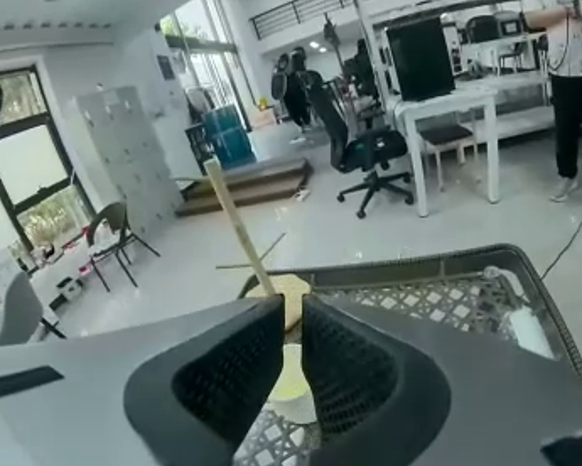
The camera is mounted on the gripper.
Prompt: camera to the point at (398,267) distance pls
(Unit: feet) Digits only.
Response: 1.7

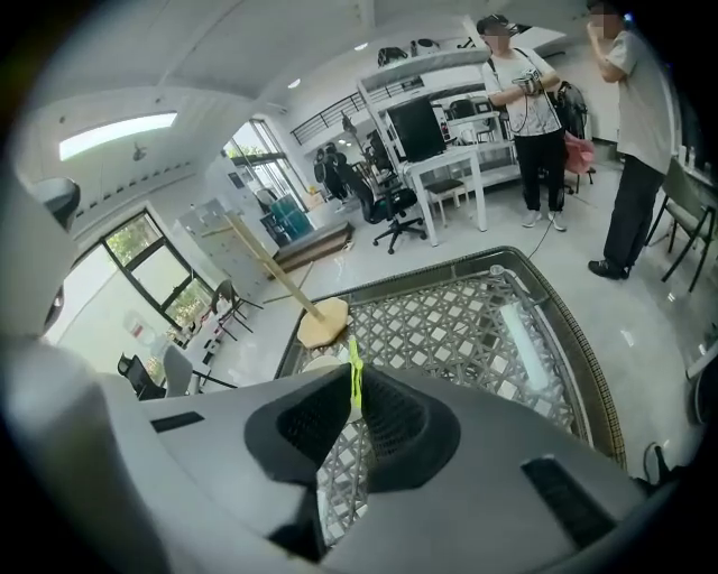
Prompt: camera to the point at (500,325) distance pls
(Unit: feet) Digits only.
Response: 0.8

